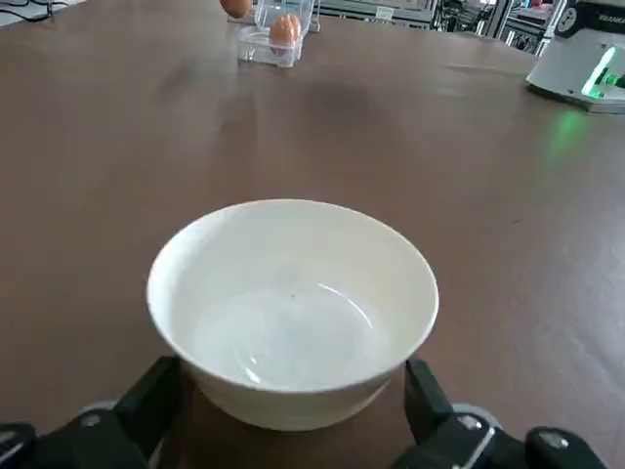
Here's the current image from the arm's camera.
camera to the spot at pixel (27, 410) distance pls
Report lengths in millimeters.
around 149 mm
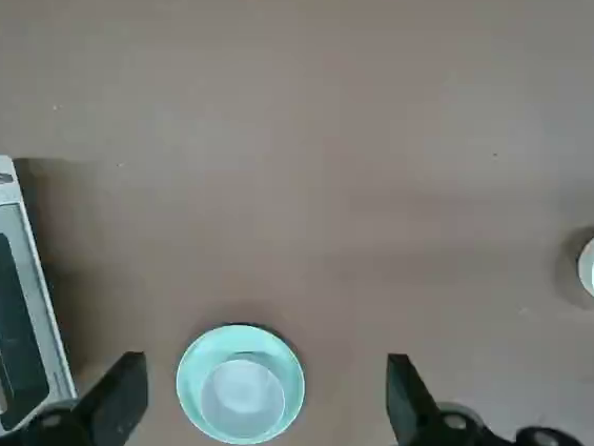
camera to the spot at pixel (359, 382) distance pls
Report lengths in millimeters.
around 598 mm
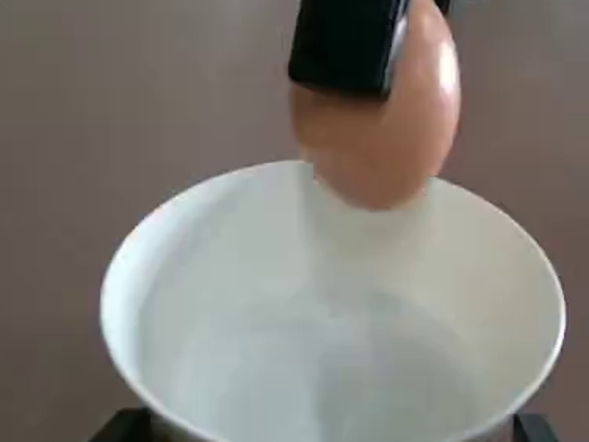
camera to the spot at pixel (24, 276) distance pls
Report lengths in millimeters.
around 226 mm
